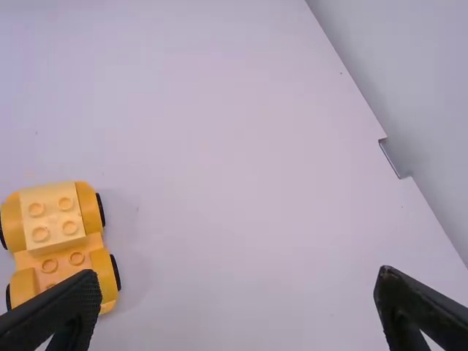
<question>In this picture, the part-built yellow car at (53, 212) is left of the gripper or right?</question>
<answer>left</answer>
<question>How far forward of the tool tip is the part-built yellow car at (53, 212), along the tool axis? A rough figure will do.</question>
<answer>8cm</answer>
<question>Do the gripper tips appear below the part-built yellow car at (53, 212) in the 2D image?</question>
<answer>yes</answer>
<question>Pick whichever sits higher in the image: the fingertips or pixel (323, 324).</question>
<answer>the fingertips</answer>
